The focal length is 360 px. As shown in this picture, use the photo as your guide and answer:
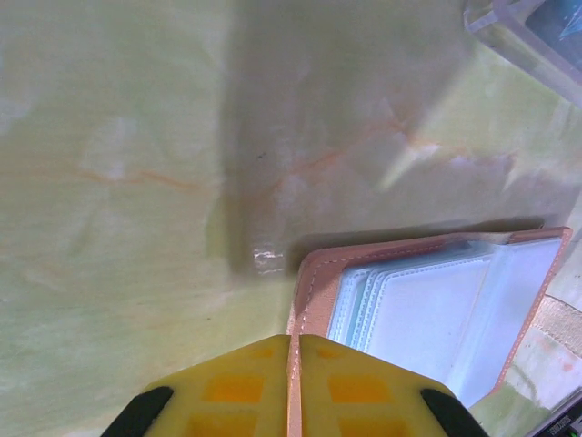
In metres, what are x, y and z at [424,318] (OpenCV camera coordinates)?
(0.045, 0.034, 0.121)

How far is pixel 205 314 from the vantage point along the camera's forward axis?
0.289 ft

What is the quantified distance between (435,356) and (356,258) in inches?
2.65

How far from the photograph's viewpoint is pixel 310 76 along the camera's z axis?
0.259ft

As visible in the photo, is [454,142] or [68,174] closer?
[68,174]

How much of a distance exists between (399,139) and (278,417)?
7.7cm

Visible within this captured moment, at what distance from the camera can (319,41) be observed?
77 mm

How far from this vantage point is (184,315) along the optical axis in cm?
8.5

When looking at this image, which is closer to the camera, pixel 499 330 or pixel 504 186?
pixel 504 186

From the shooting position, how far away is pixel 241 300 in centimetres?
9.2

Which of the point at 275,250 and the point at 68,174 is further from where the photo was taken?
the point at 275,250

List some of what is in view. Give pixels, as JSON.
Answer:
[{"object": "clear plastic box", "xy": [514, 32]}]

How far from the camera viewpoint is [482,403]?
22.7 centimetres

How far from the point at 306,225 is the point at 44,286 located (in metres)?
0.059

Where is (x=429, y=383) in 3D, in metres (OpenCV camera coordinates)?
(0.026, 0.031, 0.066)

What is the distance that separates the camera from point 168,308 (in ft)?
0.268

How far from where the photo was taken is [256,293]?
9.4 centimetres
